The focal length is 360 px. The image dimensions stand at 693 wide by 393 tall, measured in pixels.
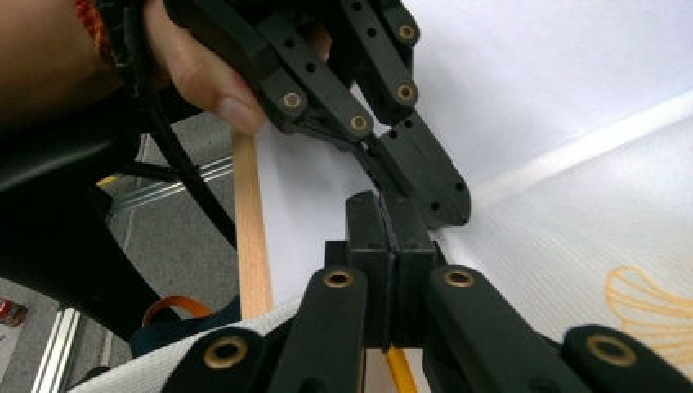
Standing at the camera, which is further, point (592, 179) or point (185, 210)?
point (185, 210)

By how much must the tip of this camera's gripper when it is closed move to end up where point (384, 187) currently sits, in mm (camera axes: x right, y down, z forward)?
(4, -9, 7)

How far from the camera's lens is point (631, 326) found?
9.8 centimetres

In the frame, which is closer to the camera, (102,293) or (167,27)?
(167,27)

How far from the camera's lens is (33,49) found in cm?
18.5

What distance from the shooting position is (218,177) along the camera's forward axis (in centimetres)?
118.8

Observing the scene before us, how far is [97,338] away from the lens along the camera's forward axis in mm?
962

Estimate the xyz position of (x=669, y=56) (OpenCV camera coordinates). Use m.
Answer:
(0.141, -0.061, 0.154)

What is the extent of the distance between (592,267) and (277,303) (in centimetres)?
10.2

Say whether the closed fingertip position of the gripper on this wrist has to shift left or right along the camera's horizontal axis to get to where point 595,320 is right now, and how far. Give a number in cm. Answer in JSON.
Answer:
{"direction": "right", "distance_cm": 6.1}

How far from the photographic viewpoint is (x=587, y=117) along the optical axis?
14.6cm

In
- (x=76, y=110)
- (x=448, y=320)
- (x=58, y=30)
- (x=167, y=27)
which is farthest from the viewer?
(x=76, y=110)

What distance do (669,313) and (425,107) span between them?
4.74 inches

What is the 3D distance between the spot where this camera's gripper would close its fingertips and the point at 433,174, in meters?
0.023

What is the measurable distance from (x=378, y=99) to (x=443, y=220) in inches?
1.91

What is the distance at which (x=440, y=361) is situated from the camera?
6.6cm

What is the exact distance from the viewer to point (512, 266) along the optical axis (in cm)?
11.8

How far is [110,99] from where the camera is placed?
0.236m

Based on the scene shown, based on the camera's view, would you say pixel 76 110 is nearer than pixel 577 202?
No

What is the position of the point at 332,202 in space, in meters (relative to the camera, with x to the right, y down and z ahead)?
(-0.006, 0.003, 0.155)

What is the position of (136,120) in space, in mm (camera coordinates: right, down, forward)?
(-137, -49, 231)

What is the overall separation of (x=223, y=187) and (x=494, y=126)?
1099 mm

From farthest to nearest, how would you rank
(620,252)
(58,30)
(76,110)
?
(76,110), (58,30), (620,252)

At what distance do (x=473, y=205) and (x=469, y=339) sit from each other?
0.092m

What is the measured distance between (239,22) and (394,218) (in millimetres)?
76

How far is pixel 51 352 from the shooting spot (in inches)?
37.53

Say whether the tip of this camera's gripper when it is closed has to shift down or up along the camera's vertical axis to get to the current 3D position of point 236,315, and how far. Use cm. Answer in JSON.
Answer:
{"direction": "down", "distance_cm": 6.2}
